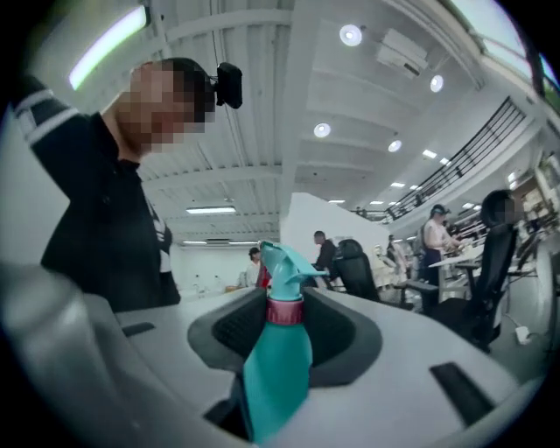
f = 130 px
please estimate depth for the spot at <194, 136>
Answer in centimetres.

It's 138.6 centimetres away.

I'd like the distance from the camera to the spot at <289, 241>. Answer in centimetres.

308.8 centimetres.

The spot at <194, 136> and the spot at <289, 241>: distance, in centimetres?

Straight line: 269.6 centimetres.

